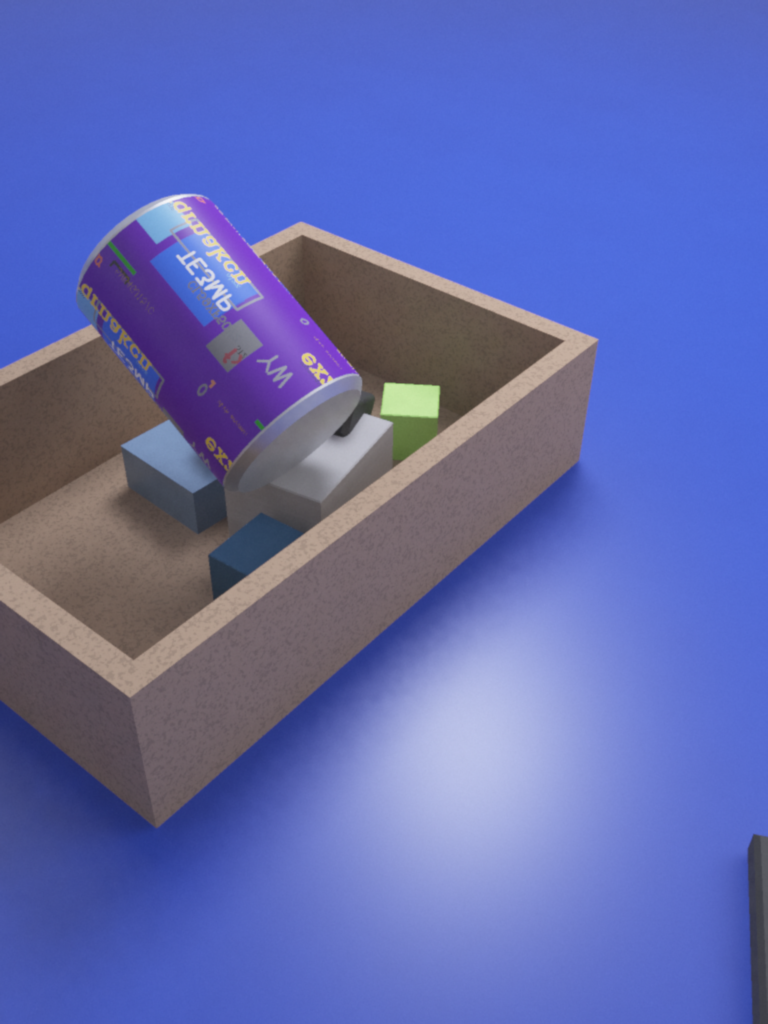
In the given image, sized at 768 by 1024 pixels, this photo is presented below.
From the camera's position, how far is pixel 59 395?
1.769ft

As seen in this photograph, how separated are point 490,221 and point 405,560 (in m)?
0.413

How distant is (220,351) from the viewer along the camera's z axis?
436mm

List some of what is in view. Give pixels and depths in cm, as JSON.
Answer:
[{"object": "block", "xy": [410, 416], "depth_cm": 56.9}]

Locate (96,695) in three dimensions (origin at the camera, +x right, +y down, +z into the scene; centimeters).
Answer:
(-10.1, 6.4, 38.8)

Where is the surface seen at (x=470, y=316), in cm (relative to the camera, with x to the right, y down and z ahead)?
(4.5, -10.2, 57.9)

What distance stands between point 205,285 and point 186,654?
5.94 inches

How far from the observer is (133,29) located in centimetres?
115.2

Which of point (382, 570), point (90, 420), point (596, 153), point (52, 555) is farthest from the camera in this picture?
point (596, 153)

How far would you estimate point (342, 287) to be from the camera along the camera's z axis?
2.070 feet

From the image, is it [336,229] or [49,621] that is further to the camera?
[336,229]

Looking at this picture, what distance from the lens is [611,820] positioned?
422 millimetres

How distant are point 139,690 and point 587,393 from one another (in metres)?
0.295

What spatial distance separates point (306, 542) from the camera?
0.429 m

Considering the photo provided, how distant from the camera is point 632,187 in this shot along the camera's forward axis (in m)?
0.866

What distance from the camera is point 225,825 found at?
1.372ft

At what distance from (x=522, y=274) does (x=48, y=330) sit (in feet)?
1.031

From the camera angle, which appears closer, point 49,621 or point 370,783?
point 49,621
